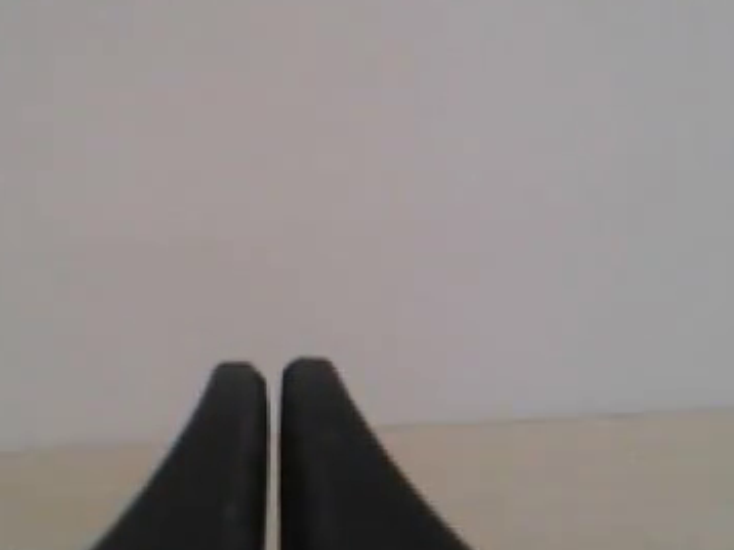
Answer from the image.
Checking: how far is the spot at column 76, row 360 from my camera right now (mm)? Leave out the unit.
748
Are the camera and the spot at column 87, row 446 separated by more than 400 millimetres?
Yes.
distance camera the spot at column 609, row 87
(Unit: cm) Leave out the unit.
61.2
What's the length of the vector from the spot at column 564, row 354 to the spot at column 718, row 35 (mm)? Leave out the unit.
225
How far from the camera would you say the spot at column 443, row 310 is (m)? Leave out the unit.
0.690
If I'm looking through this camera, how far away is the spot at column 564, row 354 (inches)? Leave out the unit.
27.2
